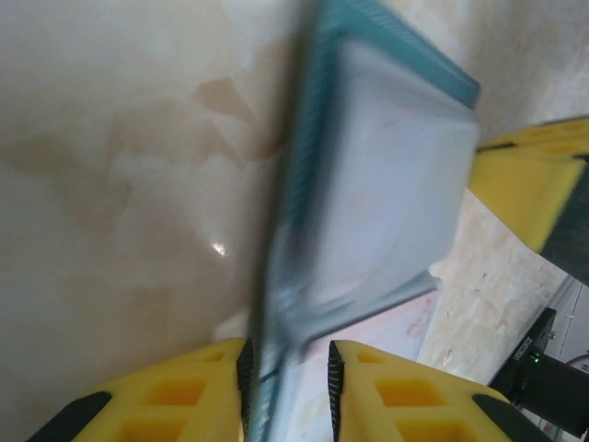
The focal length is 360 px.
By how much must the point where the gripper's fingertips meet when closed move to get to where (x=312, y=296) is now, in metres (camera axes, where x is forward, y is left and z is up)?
(0.007, -0.006, 0.014)

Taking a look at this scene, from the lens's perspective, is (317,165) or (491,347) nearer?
(317,165)

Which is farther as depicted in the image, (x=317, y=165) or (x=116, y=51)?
(x=317, y=165)

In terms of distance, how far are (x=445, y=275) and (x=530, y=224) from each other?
0.070m

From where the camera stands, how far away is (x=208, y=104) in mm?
78

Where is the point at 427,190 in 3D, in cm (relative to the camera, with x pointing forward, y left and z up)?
(12.1, -4.6, 1.1)

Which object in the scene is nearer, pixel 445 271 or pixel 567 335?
pixel 445 271

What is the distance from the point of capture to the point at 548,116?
0.786ft

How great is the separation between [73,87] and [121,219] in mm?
25

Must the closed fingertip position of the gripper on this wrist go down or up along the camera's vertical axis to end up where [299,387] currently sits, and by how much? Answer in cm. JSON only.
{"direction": "down", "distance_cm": 1.8}

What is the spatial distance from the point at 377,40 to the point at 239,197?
6.1cm

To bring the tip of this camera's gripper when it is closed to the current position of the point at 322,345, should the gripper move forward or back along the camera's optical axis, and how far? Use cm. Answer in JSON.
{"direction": "forward", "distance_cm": 1.8}

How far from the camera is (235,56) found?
0.078 metres

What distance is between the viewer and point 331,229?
0.096m

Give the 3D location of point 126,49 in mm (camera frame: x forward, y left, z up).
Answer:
(64, 29, 31)

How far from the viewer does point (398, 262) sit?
12.4 cm

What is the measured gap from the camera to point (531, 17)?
17.6cm

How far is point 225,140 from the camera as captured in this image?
0.083m

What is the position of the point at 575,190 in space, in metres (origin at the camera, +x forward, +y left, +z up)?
(0.117, -0.094, 0.011)

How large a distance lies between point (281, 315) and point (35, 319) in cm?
5.9

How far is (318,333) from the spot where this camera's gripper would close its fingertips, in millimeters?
17

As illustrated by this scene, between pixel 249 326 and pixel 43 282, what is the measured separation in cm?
5.5

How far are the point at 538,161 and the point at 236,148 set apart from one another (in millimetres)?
105

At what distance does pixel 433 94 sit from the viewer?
11.0cm

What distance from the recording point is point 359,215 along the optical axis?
0.101 meters

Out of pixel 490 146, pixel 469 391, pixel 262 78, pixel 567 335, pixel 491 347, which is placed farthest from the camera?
pixel 567 335

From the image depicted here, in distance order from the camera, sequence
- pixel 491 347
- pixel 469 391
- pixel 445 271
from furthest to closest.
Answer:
pixel 491 347 → pixel 445 271 → pixel 469 391
